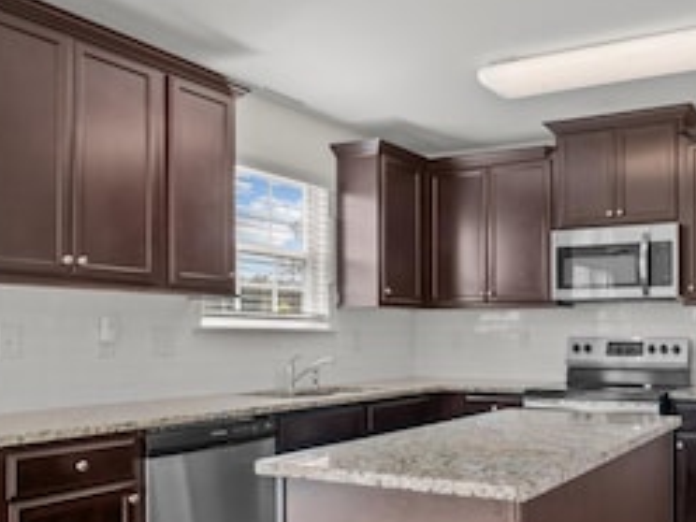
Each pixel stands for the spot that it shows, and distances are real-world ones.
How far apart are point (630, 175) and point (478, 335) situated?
158 cm

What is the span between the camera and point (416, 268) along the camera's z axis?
4.94 metres

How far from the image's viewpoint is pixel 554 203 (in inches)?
178

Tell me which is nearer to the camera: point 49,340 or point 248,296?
point 49,340

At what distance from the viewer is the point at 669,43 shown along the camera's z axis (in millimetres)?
3009

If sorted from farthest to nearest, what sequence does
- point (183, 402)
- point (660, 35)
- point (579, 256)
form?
1. point (579, 256)
2. point (183, 402)
3. point (660, 35)

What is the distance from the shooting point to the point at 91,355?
358 cm

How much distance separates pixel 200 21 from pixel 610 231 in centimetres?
228

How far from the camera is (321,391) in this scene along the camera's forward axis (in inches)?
168

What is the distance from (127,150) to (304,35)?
2.82 ft

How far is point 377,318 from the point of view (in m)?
5.18

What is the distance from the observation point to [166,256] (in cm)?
348

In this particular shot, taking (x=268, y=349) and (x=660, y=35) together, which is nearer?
(x=660, y=35)

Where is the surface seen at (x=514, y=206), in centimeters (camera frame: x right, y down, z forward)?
(105, -34, 472)

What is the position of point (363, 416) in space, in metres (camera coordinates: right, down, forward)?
(0.10, 0.80, 3.95)

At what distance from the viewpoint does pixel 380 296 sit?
4.67m

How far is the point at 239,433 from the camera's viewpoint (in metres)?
3.28

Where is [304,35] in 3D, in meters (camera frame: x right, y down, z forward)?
(-0.14, -0.93, 3.52)

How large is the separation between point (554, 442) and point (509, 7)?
1848 millimetres

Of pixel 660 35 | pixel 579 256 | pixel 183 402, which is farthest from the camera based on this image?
pixel 579 256

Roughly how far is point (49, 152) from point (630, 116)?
2.80 m

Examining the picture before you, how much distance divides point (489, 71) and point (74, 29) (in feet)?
5.23
